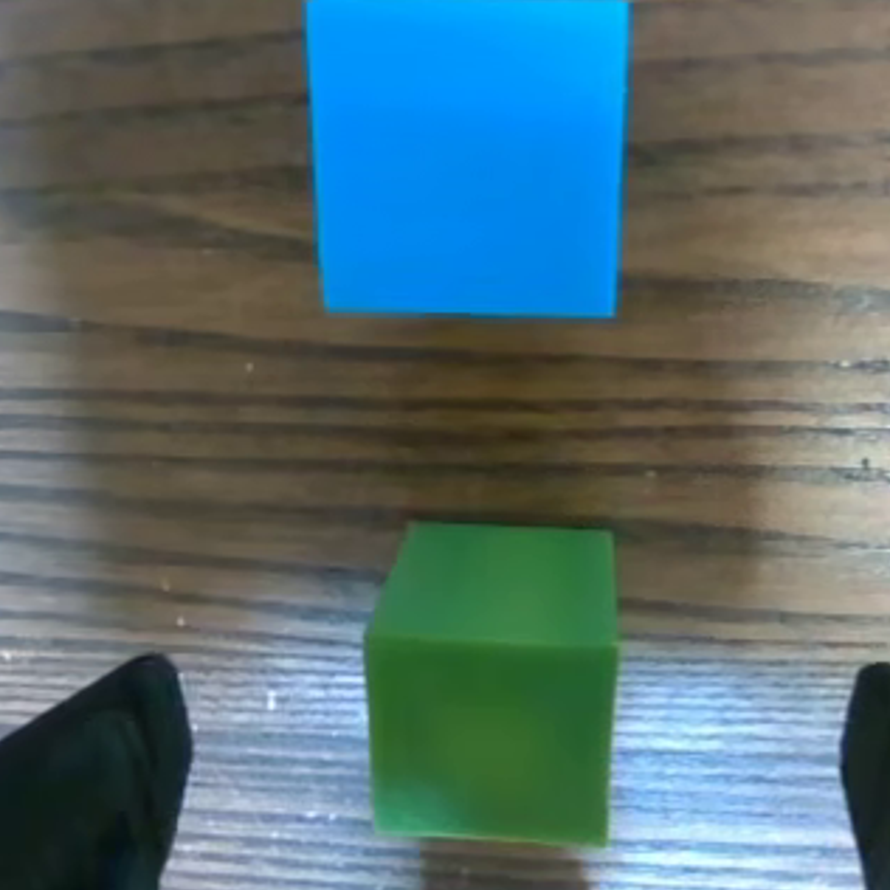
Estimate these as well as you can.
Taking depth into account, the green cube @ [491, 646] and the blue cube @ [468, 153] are 4.8 cm apart.
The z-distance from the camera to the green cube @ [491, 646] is 9.2 cm.
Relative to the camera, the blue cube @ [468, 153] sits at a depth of 7.5 cm.
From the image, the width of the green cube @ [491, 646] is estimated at 2.6 cm.
